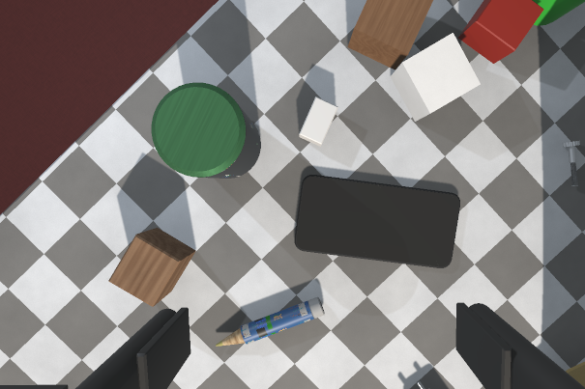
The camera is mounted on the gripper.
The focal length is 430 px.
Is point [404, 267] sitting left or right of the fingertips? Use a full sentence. The lateral correction needed for point [404, 267] is to the right.
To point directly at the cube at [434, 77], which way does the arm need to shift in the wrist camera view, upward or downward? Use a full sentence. Per the wrist feed, pointing the jaws at the cube at [434, 77] needs a move up.
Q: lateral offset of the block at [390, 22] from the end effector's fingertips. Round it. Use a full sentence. To be in line with the block at [390, 22], the fingertips should slide 6 cm right.
